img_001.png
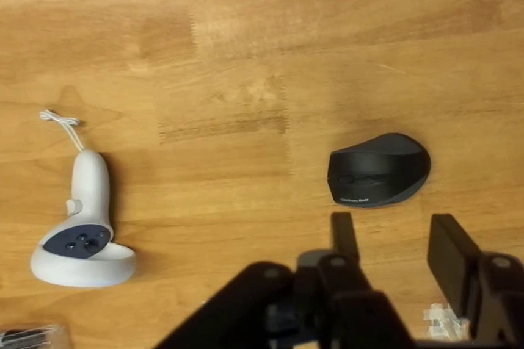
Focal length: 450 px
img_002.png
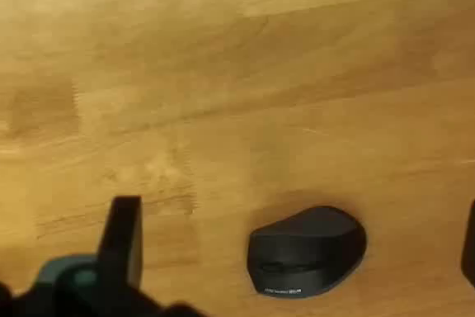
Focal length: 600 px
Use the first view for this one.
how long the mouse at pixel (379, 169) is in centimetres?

10.4

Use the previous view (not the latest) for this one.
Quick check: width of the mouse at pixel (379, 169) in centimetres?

6.7

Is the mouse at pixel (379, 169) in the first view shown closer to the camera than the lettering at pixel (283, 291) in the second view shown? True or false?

true

